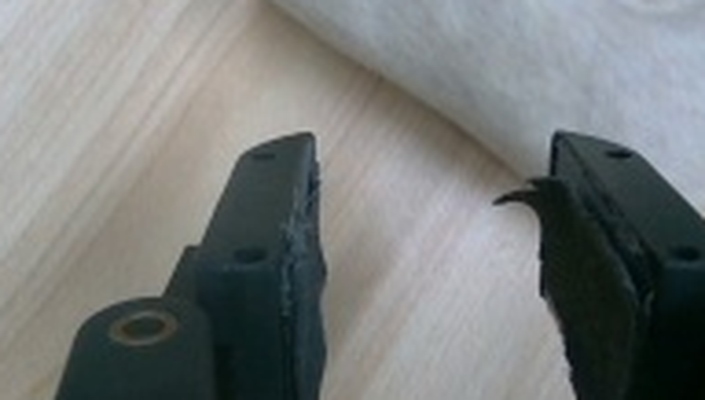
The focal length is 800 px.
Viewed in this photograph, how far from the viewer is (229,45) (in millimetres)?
139

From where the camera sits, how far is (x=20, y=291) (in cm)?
13.0

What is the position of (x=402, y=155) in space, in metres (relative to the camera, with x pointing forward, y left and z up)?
(0.145, -0.009, 0.008)

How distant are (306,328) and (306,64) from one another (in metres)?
0.070

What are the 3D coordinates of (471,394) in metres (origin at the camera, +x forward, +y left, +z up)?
(0.147, -0.022, -0.036)

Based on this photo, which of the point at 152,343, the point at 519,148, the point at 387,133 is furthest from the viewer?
the point at 387,133

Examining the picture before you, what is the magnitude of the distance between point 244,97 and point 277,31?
0.013m

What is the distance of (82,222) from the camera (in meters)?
0.133

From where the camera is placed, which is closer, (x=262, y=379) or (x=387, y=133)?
(x=262, y=379)

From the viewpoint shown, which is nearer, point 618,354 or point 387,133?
point 618,354

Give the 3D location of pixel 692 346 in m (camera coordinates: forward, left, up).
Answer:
(0.076, -0.033, -0.014)

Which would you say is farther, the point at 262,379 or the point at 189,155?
the point at 189,155

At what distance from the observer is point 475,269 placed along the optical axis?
0.147 m

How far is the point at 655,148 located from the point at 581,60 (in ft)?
0.060

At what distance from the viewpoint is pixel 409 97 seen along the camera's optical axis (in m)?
0.146

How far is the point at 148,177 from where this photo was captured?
0.135m

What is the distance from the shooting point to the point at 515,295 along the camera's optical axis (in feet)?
0.489

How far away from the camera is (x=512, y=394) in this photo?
148 mm

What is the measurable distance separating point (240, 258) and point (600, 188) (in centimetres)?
4.2

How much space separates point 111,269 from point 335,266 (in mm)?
38

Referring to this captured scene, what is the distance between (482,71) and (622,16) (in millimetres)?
27

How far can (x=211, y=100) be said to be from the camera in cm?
13.8

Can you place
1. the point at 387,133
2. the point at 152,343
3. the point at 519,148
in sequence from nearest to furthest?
the point at 152,343
the point at 519,148
the point at 387,133
